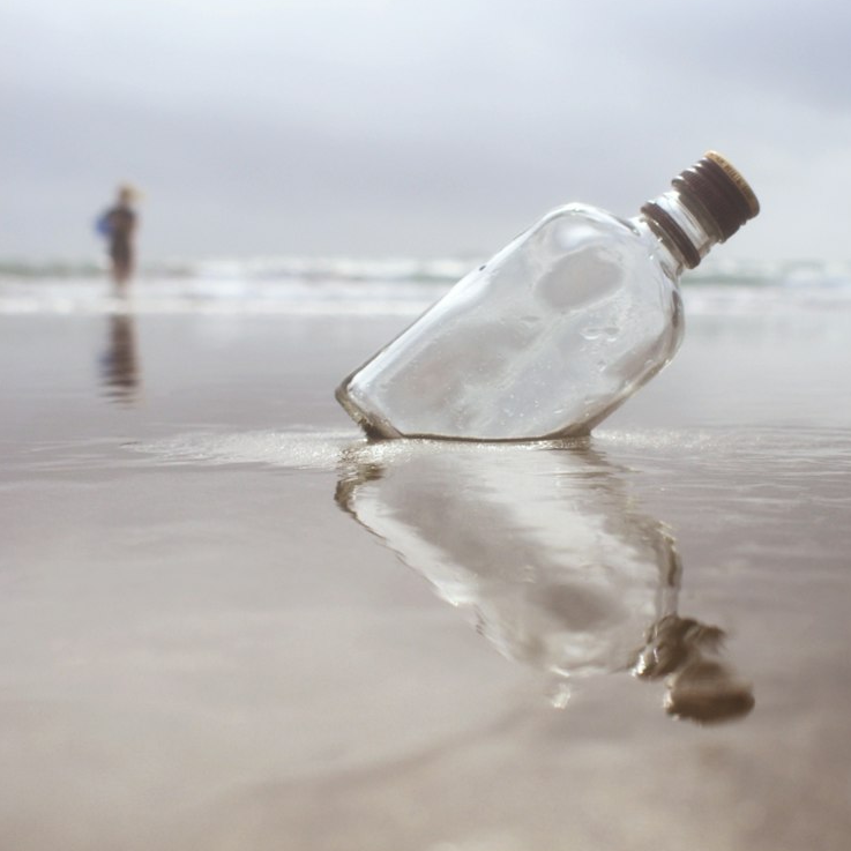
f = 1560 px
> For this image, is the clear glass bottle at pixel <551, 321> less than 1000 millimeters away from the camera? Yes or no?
Yes
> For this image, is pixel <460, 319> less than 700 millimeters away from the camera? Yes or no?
Yes
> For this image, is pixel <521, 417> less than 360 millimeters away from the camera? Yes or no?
No
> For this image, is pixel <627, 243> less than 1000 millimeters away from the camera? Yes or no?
Yes
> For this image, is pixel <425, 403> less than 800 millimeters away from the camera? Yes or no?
Yes
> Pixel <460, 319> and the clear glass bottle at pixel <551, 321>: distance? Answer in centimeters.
3.2 centimeters
